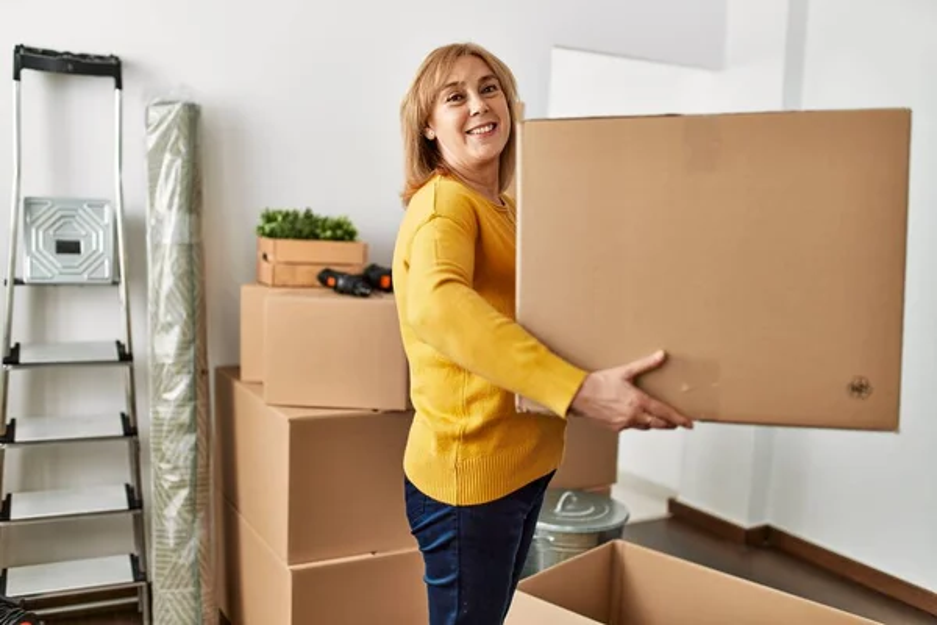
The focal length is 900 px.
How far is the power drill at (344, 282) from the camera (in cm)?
239.2
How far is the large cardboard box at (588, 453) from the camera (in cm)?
272.7
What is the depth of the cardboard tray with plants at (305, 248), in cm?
258.4
